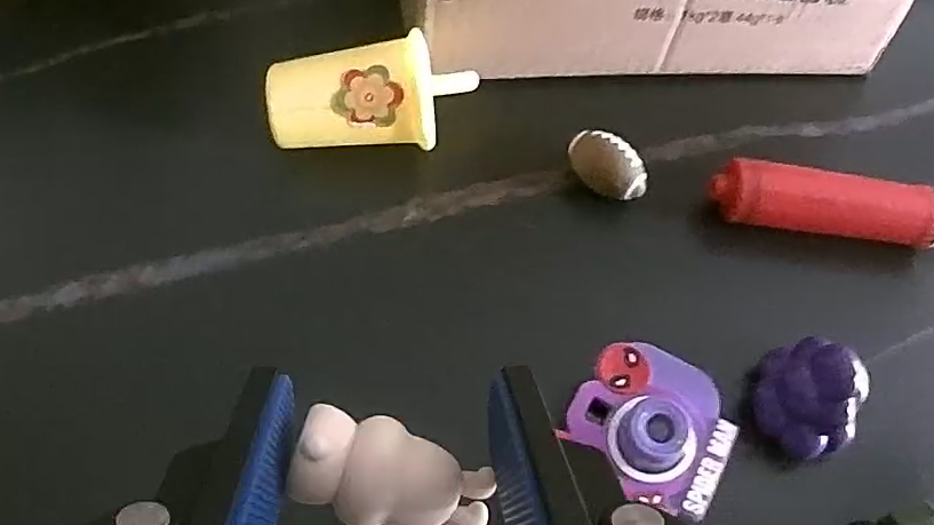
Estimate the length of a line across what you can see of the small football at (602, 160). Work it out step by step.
Physical size ≈ 3.1 cm
Edges: (577, 135), (639, 197)
Size in pixels = sqrt((639 - 577)^2 + (197 - 135)^2) = 88 px
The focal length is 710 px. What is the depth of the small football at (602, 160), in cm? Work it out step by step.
Depth = focal length * physical size / size in pixels = 710 * 3.1 / 88 = 25.0 cm
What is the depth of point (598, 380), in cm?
18.6
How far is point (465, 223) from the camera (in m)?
0.240
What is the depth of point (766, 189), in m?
0.224
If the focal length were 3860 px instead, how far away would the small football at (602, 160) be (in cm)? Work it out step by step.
Depth = focal length * physical size / size in pixels = 3860 * 3.1 / 88 = 136.0 cm
